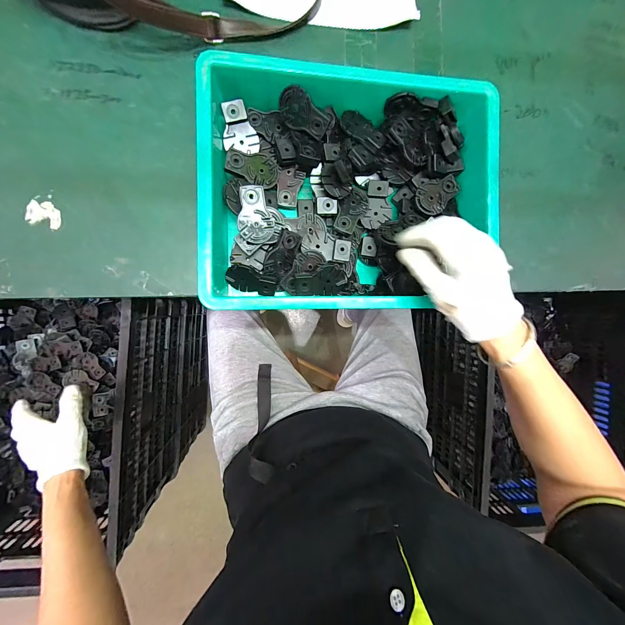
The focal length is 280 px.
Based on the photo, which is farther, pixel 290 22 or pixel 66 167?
pixel 290 22

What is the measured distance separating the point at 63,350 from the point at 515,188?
86.0 cm

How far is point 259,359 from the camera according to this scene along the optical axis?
55.3 centimetres

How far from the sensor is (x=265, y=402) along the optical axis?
499 mm

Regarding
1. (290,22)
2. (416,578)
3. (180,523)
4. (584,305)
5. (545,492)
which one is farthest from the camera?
(180,523)

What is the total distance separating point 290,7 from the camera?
358 mm

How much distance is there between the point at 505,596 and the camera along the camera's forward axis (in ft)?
0.592

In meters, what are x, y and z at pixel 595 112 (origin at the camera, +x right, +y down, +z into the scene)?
(0.440, -0.311, 0.430)

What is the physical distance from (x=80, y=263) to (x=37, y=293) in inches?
2.37

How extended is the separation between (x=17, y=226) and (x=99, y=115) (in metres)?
0.164

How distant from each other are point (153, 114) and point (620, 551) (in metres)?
0.641

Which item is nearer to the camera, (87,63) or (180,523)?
(87,63)

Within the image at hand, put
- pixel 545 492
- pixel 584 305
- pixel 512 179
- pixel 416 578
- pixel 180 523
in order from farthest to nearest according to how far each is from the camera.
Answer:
pixel 180 523, pixel 584 305, pixel 512 179, pixel 545 492, pixel 416 578

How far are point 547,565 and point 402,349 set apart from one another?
0.403 metres

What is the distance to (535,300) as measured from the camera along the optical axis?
2.322ft

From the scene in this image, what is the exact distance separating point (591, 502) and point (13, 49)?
2.563 ft

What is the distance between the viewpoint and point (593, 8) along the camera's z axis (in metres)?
0.427

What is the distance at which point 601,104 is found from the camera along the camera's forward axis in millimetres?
431

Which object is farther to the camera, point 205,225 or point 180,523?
point 180,523

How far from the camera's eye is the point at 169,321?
2.235ft

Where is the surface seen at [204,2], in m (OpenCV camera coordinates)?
(-0.132, -0.381, 0.339)

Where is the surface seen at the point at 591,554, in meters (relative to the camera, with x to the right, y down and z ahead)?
(0.221, 0.192, 0.219)

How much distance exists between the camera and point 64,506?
31.9 cm
